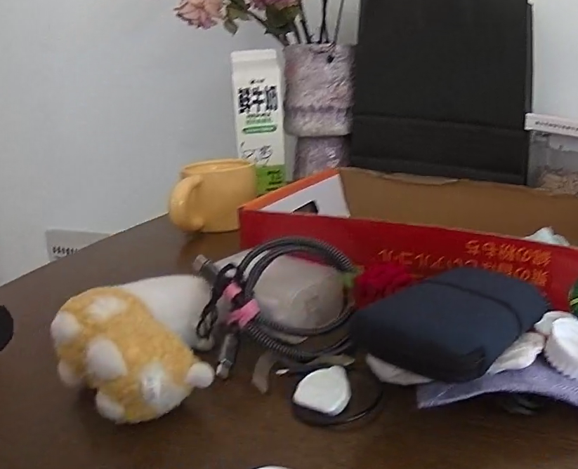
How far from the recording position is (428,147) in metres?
0.723

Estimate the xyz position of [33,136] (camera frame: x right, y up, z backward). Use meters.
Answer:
(-0.715, 0.310, -1.342)

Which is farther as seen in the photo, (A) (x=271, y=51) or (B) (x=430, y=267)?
(A) (x=271, y=51)

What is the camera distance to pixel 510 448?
8.93 inches

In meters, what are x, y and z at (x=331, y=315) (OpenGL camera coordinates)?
(0.030, -0.056, -0.359)

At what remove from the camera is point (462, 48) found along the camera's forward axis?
2.187 feet

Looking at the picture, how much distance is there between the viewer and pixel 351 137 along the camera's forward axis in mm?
809

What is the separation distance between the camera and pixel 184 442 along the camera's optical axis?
0.249 m

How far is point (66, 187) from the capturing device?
132.1 centimetres

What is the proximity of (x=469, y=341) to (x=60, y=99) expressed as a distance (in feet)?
4.263

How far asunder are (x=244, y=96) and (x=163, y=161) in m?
0.407

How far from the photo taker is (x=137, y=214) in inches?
47.46

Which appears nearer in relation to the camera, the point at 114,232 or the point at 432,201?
the point at 432,201

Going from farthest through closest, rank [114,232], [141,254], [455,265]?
[114,232] > [141,254] > [455,265]

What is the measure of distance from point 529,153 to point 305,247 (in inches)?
17.76

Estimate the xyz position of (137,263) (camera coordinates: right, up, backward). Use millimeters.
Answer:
(-159, -26, -536)

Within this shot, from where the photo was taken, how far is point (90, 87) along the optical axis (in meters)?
1.189

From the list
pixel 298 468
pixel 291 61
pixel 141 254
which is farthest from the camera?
pixel 291 61

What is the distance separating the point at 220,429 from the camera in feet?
0.845

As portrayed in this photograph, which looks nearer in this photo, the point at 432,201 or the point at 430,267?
the point at 430,267

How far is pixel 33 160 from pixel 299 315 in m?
1.293

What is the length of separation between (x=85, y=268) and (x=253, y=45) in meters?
0.588

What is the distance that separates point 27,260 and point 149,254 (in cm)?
115.7
